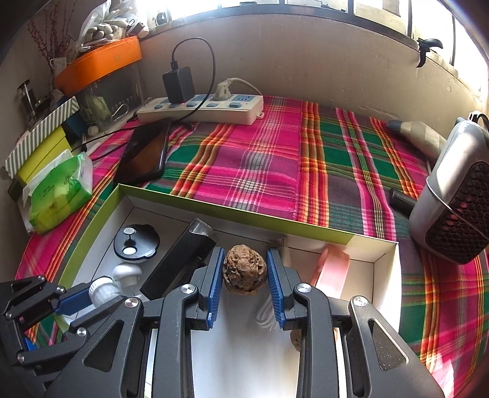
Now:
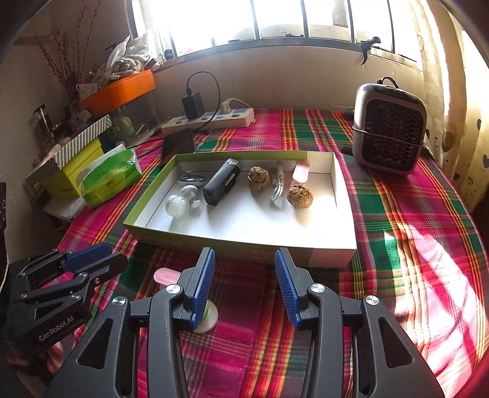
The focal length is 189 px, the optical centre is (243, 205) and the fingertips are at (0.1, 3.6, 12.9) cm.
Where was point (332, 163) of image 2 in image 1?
[389, 254]
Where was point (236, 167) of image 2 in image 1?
[207, 239]
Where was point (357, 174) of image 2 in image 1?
[408, 262]
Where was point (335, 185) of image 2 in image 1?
[381, 290]
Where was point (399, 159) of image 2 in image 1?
[466, 252]
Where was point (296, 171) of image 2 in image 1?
[325, 273]
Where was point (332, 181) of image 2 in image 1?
[377, 279]
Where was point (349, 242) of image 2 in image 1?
out of view
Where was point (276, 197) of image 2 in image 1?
[266, 321]
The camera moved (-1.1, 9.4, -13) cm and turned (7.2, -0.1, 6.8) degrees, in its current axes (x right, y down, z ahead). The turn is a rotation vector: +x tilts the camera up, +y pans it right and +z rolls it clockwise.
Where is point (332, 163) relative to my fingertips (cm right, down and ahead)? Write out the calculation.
Match in image 1: (389, 254)
Lens distortion: too large to triangulate
Depth by eye ≈ 22.6 cm
Right of the camera ≈ 12.0 cm
Down from the camera ≈ -5.6 cm
Offset = (right, down, depth) − fingertips = (12.0, -5.6, 22.6) − (0.1, 3.6, 12.9) = (11.9, -9.2, 9.7) cm
Would the fingertips close on that exact spot? no
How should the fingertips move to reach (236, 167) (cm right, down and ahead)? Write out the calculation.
Match in image 1: (207, 239)
Lens distortion: small
Without the rotation = (207, 239) rotated by (-7.2, 0.1, -6.8) degrees = (212, 268)
Disparity in y = 268 − 167 = 101 px
Pixels from centre = 268 − 205 = 63 px
Depth = (focal length × move down − pixels from centre × move ahead) / disparity = (189 × 9.4 − 63 × (-13)) / 101 = (1776.6 − (-819)) / 101 = 2595.6 / 101 = 25.7 cm
Right of the camera = (x − centre x) × depth / focal length = (236 − 243) × 25.7 / 189 = -1.0 cm
Down from the camera = (y − centre y) × depth / focal length = (167 − 205) × 25.7 / 189 = -5.2 cm
Offset = (right, down, depth) − fingertips = (-1.0, -5.2, 25.7) − (0.1, 3.6, 12.9) = (-1.1, -8.8, 12.8) cm
Would the fingertips close on that exact spot? no
